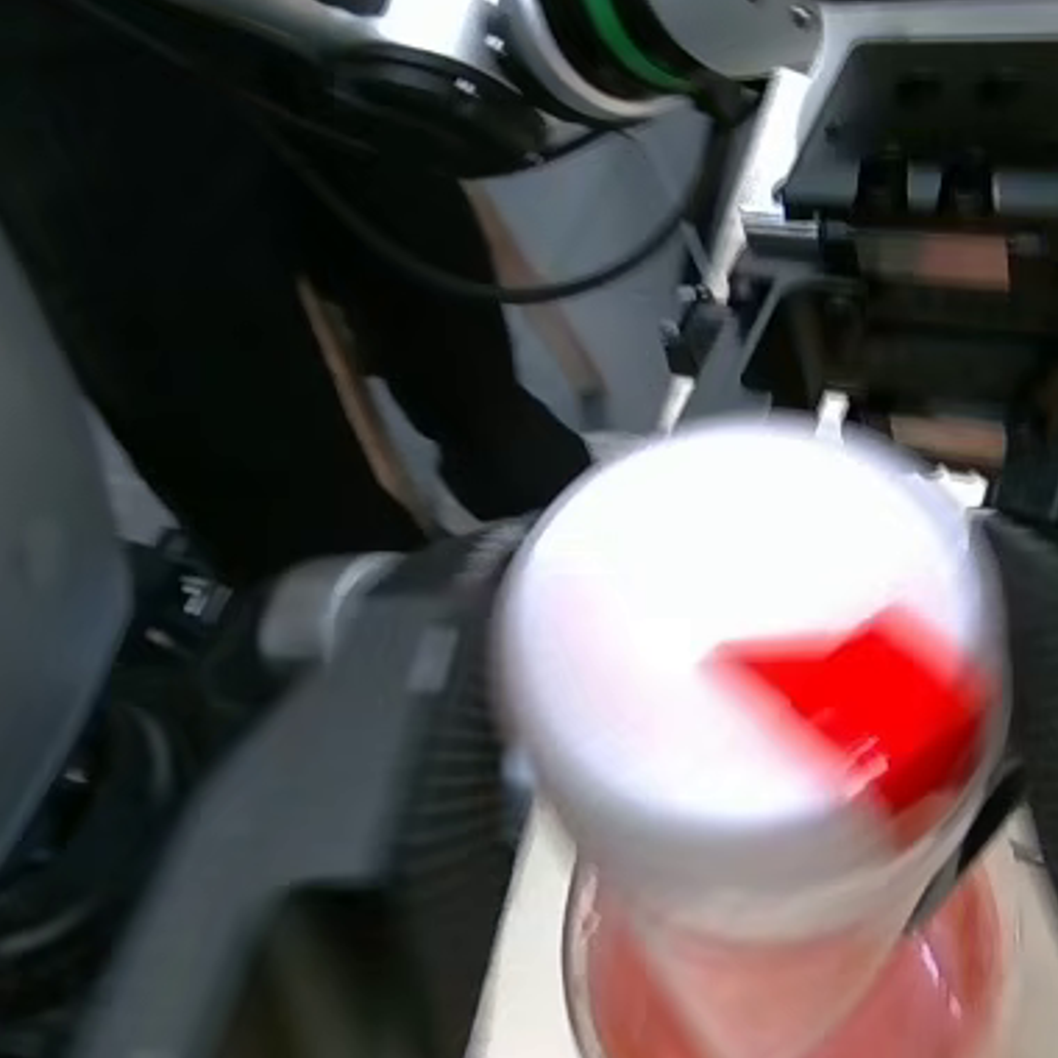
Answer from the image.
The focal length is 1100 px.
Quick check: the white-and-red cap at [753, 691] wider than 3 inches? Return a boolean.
False
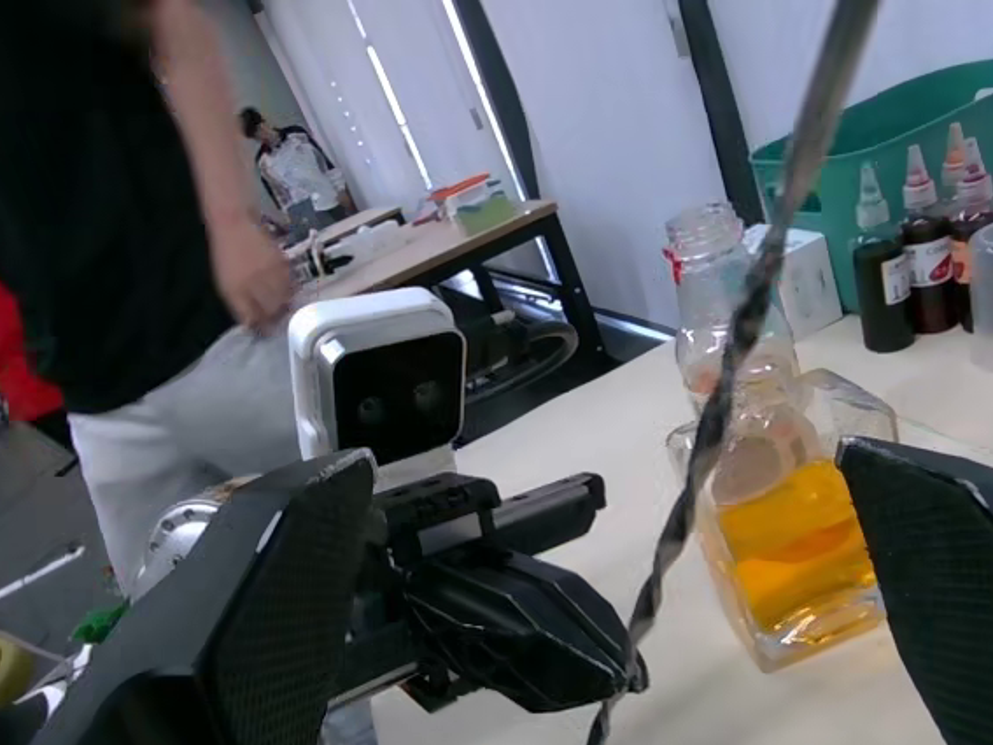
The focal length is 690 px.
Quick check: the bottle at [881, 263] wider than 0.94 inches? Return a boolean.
True
